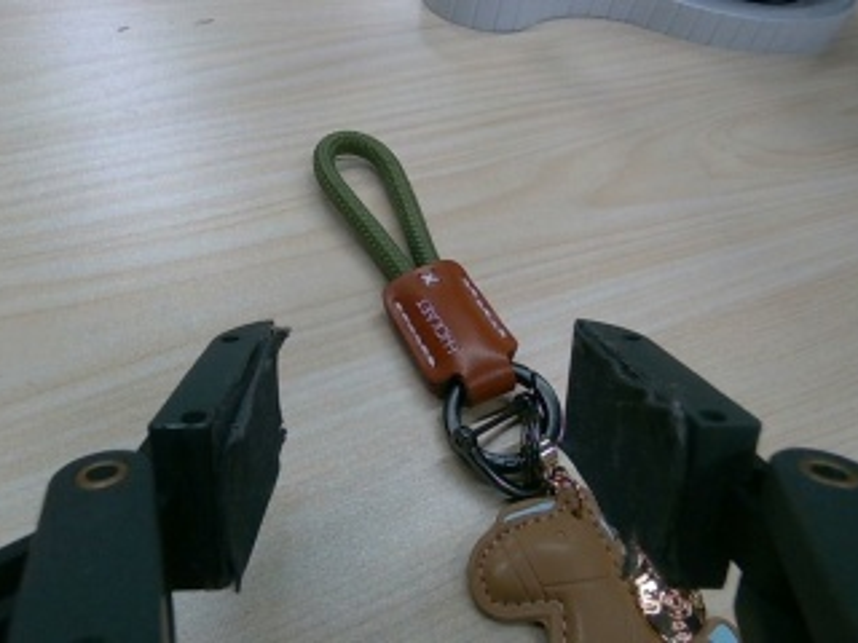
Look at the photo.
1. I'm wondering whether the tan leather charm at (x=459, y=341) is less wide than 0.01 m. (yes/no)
No
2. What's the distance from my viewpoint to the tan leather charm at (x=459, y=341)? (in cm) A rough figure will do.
Roughly 14 cm
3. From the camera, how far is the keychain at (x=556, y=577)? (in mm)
Roughly 116 mm
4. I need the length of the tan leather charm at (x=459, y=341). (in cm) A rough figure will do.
Roughly 4 cm
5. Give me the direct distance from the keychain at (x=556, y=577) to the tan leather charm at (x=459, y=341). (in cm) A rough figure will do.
Roughly 6 cm
